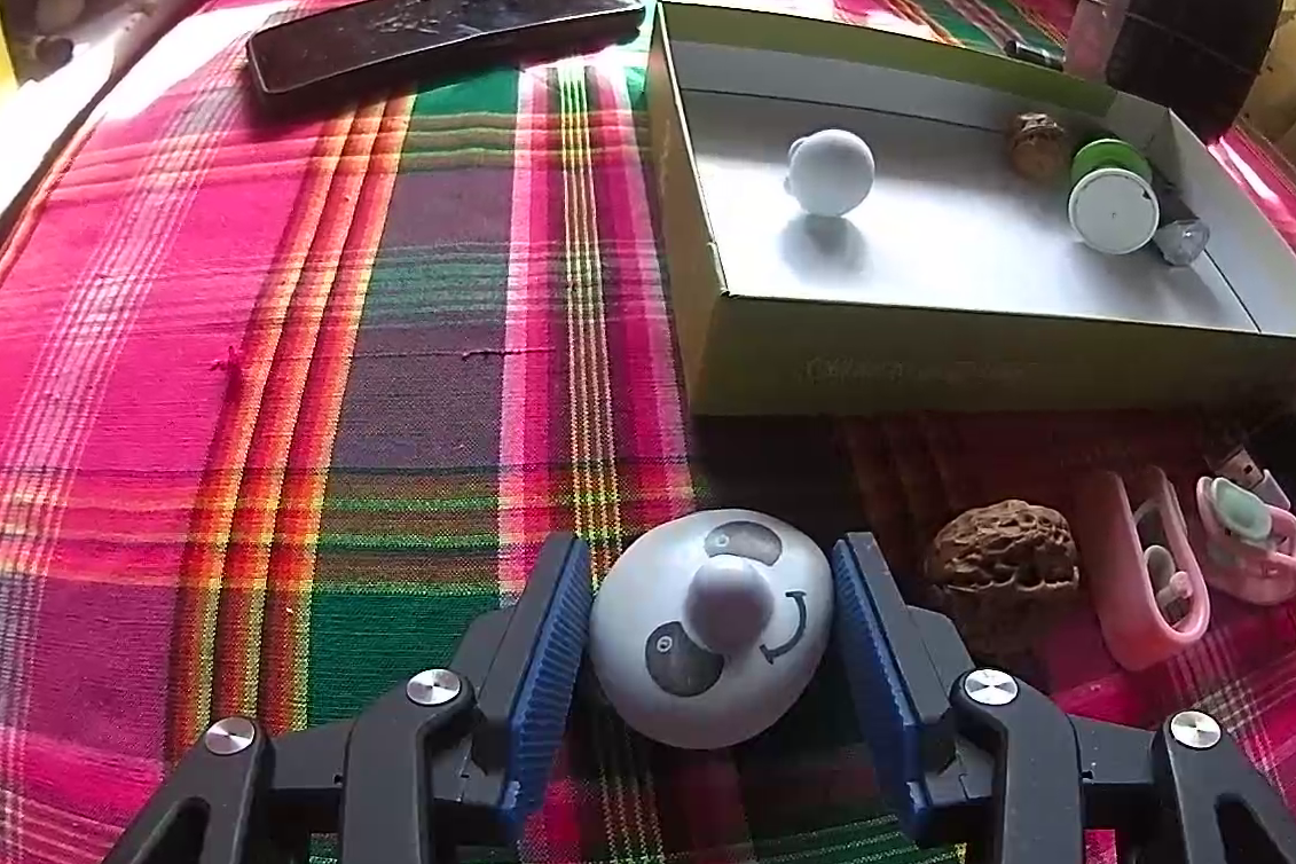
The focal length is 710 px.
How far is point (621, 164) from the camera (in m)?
0.209
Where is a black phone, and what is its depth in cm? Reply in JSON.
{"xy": [520, 15], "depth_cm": 25.0}
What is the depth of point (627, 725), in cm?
11.0
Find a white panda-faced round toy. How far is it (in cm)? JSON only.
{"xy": [711, 615], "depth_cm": 10.0}
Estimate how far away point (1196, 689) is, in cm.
12.6
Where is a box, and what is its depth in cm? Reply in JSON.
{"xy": [1010, 290], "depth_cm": 20.1}
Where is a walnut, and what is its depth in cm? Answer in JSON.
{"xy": [1004, 564], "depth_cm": 11.4}
